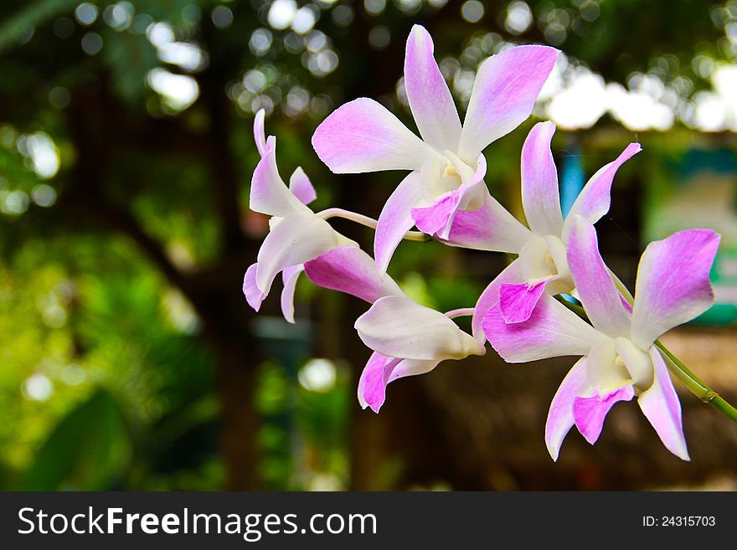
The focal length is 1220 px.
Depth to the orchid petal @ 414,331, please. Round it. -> Somewhere near 28 cm.
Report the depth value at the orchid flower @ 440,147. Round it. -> Around 28 cm.
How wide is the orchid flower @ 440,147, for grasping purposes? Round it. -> Around 6 cm, I'd say.
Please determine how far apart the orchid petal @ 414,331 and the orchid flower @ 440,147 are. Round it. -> I get 4 cm.
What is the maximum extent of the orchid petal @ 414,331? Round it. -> It's about 3 cm long.
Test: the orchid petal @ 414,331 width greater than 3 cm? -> No
